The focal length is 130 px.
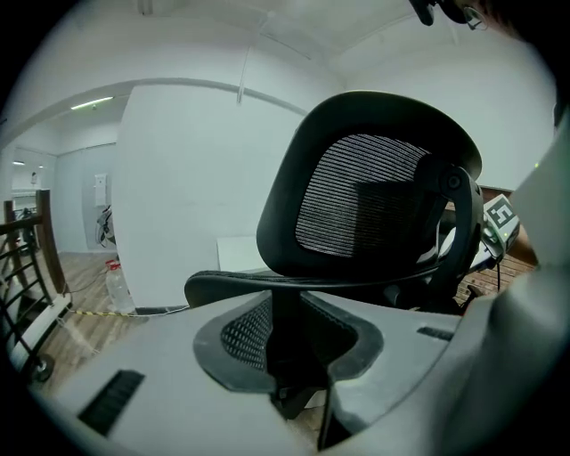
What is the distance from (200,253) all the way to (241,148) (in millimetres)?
1004

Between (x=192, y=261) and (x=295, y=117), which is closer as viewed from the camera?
(x=192, y=261)

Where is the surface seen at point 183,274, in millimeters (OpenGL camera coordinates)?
(-939, -437, -1013)

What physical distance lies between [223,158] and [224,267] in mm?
899

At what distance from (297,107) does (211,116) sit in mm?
909

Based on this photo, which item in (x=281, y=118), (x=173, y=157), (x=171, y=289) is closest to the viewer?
(x=173, y=157)

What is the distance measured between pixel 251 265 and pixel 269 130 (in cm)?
123.5

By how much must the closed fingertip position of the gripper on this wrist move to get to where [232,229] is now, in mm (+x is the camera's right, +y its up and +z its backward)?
(-500, 31, -1062)

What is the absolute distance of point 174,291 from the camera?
984mm

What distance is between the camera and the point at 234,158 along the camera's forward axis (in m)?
1.056

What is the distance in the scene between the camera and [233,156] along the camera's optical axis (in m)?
1.049

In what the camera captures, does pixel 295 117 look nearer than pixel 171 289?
No

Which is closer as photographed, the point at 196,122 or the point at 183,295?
the point at 196,122

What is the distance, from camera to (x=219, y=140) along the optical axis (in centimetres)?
95.8

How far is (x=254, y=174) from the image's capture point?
117.1 centimetres

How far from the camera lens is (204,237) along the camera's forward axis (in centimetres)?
106.4

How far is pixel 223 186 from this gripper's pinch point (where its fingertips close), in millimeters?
1169

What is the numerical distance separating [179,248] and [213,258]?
31.3 cm

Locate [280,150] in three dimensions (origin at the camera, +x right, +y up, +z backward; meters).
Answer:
(-0.060, 0.770, -1.238)

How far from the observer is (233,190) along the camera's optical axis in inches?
43.83

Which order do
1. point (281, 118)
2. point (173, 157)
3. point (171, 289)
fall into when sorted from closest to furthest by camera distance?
point (173, 157) < point (171, 289) < point (281, 118)

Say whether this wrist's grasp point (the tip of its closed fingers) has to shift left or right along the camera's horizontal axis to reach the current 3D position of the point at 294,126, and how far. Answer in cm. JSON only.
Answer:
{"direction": "right", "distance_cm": 8.1}

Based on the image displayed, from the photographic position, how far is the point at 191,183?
93.5cm

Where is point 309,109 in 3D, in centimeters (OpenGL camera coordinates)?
(27.1, 137.0, -125.4)

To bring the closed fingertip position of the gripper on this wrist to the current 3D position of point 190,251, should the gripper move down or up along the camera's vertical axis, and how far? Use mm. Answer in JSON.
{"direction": "down", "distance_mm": 162}

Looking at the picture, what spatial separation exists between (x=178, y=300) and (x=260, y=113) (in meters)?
1.990

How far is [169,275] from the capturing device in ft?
3.117
